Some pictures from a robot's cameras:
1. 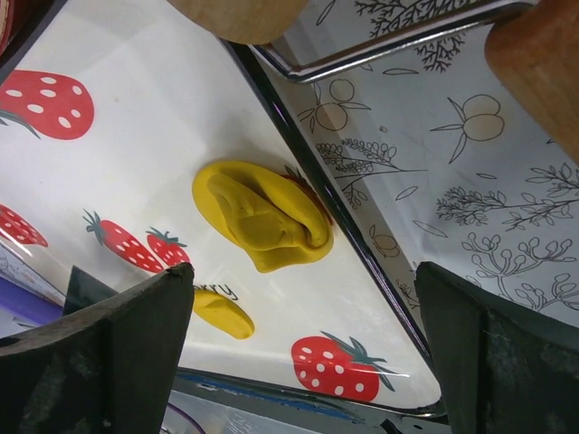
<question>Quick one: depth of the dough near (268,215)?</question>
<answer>About 15.3cm.</answer>
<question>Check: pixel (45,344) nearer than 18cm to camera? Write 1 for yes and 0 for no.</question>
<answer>1</answer>
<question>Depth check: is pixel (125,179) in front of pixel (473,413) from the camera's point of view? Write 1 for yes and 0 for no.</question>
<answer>0</answer>
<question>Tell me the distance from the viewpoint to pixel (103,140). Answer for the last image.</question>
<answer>About 19.7cm.</answer>
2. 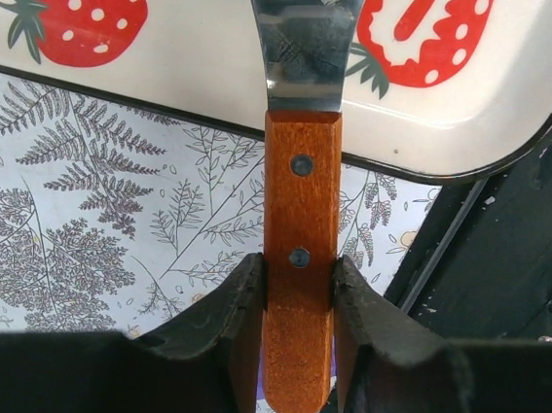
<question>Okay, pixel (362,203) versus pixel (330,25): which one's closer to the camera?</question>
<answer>Pixel (330,25).</answer>
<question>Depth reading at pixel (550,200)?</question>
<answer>About 18.9cm.</answer>
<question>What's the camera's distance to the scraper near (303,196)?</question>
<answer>About 12.5cm.</answer>
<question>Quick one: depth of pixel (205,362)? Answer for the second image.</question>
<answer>About 5.5cm.</answer>
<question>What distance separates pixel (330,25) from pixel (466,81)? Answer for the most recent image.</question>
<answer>About 7.6cm.</answer>
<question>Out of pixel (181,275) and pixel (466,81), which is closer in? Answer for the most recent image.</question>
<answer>Pixel (466,81).</answer>
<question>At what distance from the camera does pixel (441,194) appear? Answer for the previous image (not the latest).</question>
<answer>About 13.3cm.</answer>
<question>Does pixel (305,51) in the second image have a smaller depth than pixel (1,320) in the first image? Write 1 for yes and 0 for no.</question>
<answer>1</answer>
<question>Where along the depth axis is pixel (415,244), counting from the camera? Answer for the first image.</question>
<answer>About 15.6cm.</answer>
